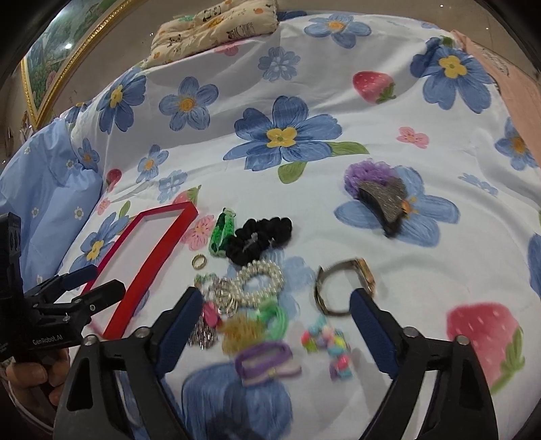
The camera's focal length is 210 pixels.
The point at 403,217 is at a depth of 0.231 metres.
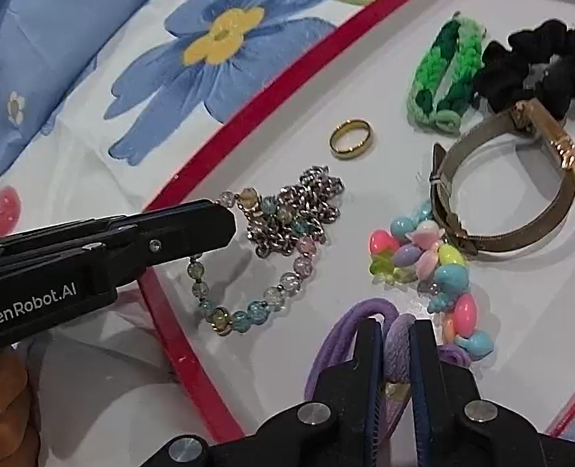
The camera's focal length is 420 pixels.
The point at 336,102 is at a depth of 0.229 metres.
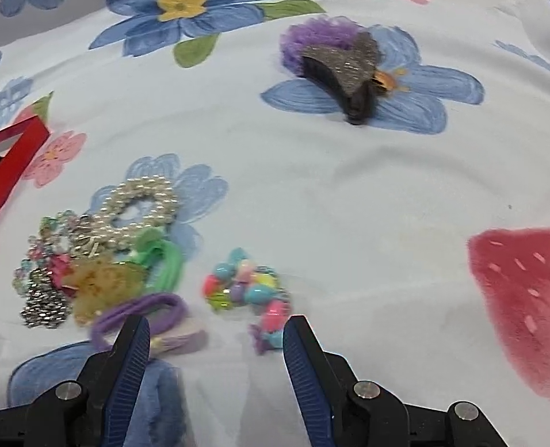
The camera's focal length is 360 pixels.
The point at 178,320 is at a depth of 0.158 metres.
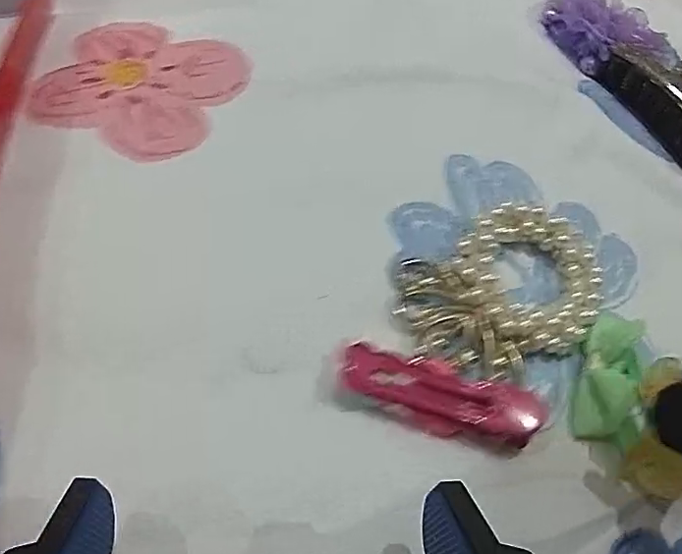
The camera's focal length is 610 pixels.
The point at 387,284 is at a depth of 0.188 metres.
